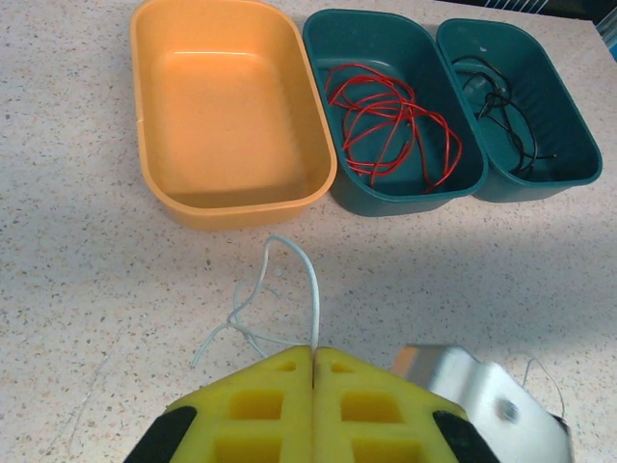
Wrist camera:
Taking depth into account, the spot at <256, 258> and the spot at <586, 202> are 44.3 centimeters apart.
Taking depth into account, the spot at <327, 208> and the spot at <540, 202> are 28.5 centimeters apart.
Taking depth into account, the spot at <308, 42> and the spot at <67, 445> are 40.6 centimeters apart.
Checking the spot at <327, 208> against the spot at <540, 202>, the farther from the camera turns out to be the spot at <540, 202>.
